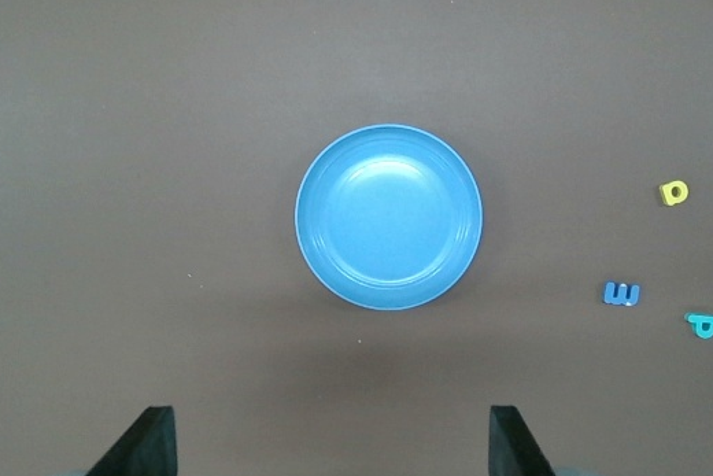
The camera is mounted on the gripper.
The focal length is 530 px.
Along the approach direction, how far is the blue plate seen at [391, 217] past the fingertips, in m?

0.421

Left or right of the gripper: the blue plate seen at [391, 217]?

right

